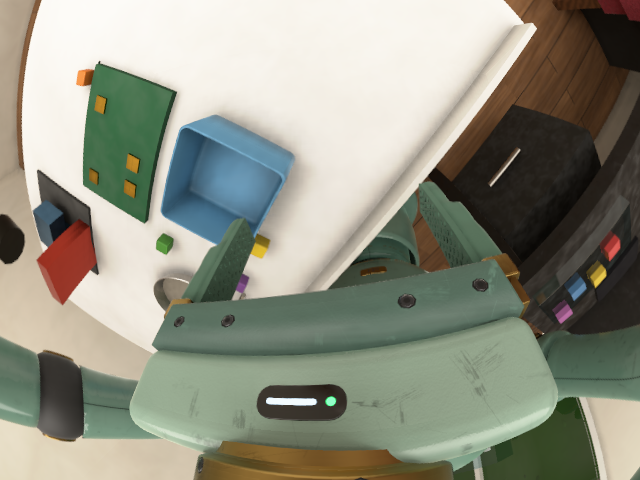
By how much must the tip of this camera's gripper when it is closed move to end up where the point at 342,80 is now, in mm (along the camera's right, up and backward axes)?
(19, 171, -95)

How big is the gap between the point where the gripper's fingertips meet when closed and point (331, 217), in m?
0.207

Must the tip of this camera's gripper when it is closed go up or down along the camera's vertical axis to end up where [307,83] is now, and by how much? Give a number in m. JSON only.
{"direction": "up", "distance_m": 0.169}

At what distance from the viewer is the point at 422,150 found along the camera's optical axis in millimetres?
285

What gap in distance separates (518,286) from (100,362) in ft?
5.507

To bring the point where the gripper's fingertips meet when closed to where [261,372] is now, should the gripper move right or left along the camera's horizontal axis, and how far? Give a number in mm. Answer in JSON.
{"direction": "left", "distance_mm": 21}

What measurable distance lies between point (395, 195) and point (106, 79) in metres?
0.468

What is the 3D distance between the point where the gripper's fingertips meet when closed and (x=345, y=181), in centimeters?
18.5

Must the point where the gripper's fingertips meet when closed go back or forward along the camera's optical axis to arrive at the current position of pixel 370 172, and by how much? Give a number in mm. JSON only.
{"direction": "forward", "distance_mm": 162}

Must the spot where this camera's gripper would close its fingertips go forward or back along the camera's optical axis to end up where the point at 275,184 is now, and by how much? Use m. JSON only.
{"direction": "forward", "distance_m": 0.175}

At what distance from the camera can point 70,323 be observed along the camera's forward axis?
2.827 ft

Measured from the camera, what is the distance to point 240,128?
0.889 ft

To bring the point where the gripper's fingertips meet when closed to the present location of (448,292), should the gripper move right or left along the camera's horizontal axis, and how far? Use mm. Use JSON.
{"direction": "right", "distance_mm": 25}

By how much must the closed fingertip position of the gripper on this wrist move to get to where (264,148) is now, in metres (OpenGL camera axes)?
(-0.070, 0.088, -0.110)

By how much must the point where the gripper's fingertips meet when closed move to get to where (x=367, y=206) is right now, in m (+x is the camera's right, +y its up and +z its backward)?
(0.061, 0.031, -0.192)

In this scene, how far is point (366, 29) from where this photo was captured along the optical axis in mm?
206

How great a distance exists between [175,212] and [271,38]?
0.828 feet

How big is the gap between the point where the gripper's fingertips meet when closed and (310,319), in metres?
0.099

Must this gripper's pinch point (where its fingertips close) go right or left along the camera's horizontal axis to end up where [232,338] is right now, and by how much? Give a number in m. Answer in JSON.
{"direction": "left", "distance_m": 0.031}

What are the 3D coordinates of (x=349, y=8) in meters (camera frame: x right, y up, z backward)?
(0.034, 0.265, -0.191)
